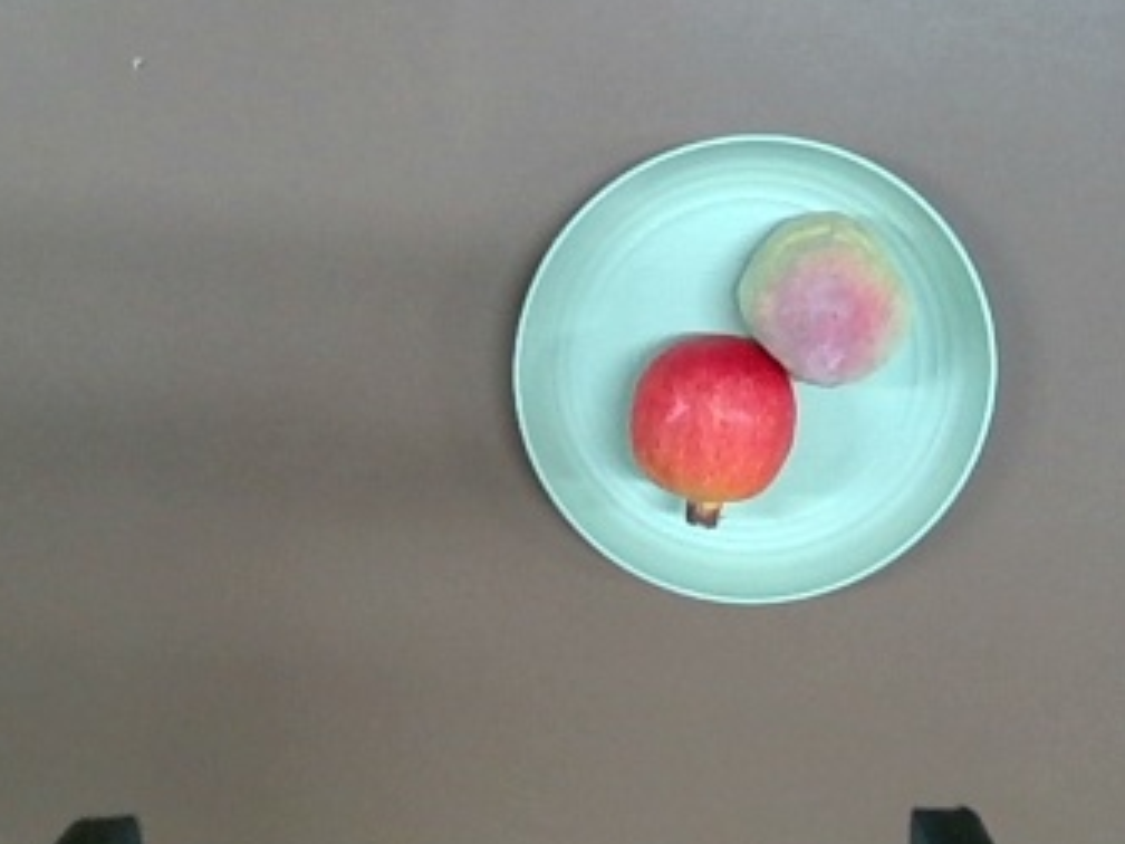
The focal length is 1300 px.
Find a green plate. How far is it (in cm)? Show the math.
Location: (641, 272)
Edge pixels: (513, 368), (996, 368)
Size in the image = 996 - 513 = 483 px
True size ≈ 22.9 cm
Depth = focal length · true size / size in the image = 1300 · 22.9 / 483 = 61.6 cm
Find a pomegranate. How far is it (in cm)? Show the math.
Location: (714, 416)
Edge pixels: (651, 474), (777, 363)
Size in the image = √((777 - 651)² + (474 - 363)²) = 168 px
True size ≈ 7.5 cm
Depth = focal length · true size / size in the image = 1300 · 7.5 / 168 = 58.0 cm
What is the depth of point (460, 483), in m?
0.656
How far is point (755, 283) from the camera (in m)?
0.580
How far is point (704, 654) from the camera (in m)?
0.669
